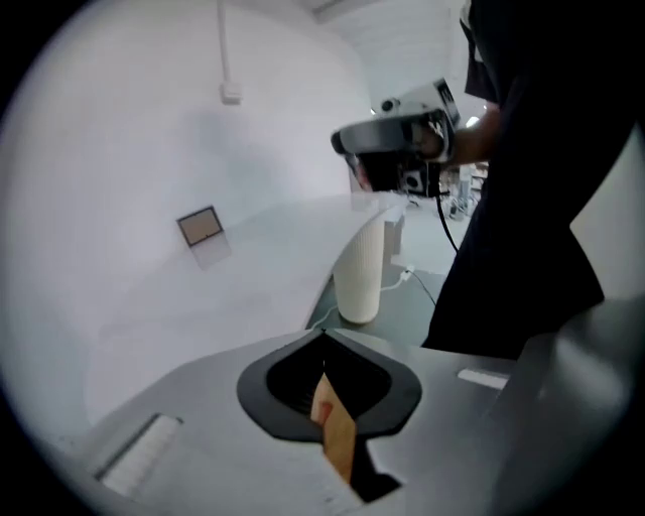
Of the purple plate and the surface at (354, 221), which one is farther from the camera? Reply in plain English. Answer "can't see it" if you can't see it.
can't see it
Estimate the real-world distance between the surface at (246, 191) and the surface at (333, 118). Answer in cm. Reply in plain English.
The estimated distance from the surface at (333, 118) to the surface at (246, 191) is 102 cm.
How far from the surface at (284, 186) is the white ribbed cylinder at (360, 267)? Answer in cm. Reply in plain English. Answer "can't see it" if you can't see it.
In the real scene, the white ribbed cylinder at (360, 267) and the surface at (284, 186) are separated by 61 cm, point to point.
